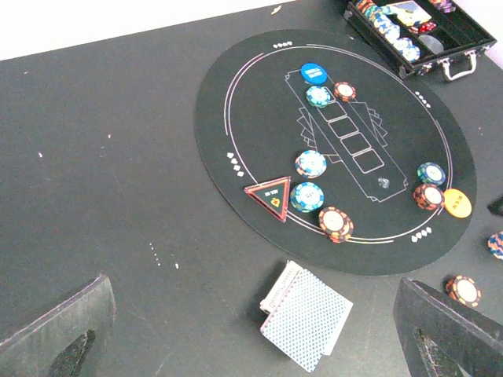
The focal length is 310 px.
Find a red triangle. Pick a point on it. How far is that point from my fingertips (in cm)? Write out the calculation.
Where the fingertips would meet: pixel (254, 297), depth ≈ 9.6 cm
Red triangle: pixel (269, 194), depth ≈ 42.3 cm
Ahead = object depth − fingertip depth = 42.3 − 9.6 = 32.7 cm
Right of the fingertips ≈ 2.4 cm
Down from the fingertips ≈ -2.8 cm
Distance = √(ahead² + right² + down²) = √(32.7² + 2.4² + (-2.8)²) = 32.9 cm
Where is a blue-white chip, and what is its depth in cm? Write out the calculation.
Position in the image: (313, 72)
Opposite edges: (301, 67), (326, 80)
Span in pixels = √((326 − 301)² + (80 − 67)²) = 28 px
Actual span ≈ 4.9 cm
Distance = focal length × actual span / span in pixels = 310 × 4.9 / 28 = 54.2 cm
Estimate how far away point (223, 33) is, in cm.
56.2
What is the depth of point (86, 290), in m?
0.082
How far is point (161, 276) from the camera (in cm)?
35.4
